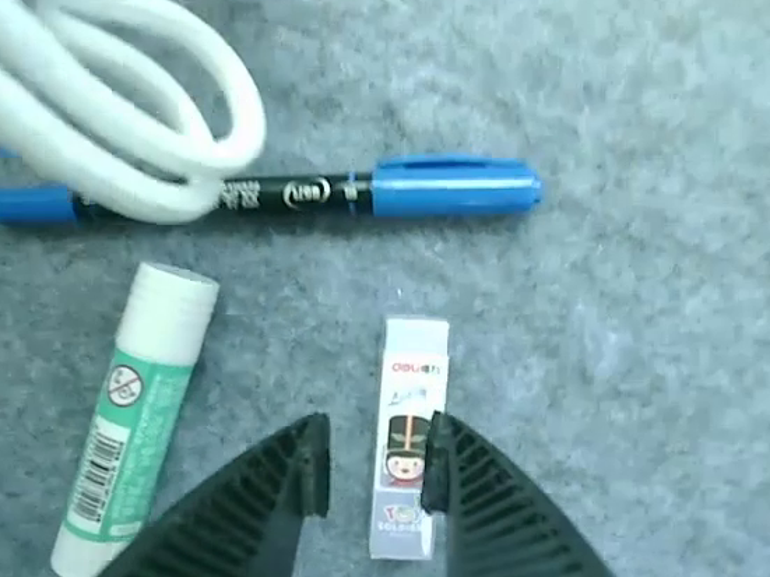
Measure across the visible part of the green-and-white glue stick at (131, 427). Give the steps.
Real size ≈ 1.9 cm
Edges: (93, 415), (169, 439)
Size in the image = sqrt((169 - 93)^2 + (439 - 415)^2) = 80 px
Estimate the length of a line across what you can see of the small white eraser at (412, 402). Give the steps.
Real size ≈ 5.9 cm
Edges: (401, 559), (418, 318)
Size in the image = sqrt((418 - 401)^2 + (559 - 318)^2) = 242 px
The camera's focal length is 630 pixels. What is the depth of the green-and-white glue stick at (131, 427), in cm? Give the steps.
Distance = focal length * real size / size in the image = 630 * 1.9 / 80 = 15.0 cm
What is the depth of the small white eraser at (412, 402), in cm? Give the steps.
Distance = focal length * real size / size in the image = 630 * 5.9 / 242 = 15.4 cm
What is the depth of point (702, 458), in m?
0.16
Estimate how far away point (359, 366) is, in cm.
16.6
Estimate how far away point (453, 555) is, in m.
0.09
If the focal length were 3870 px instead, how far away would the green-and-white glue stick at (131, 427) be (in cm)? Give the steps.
Distance = focal length * real size / size in the image = 3870 * 1.9 / 80 = 91.9 cm
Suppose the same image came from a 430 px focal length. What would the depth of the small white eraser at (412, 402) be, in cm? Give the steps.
Distance = focal length * real size / size in the image = 430 * 5.9 / 242 = 10.5 cm
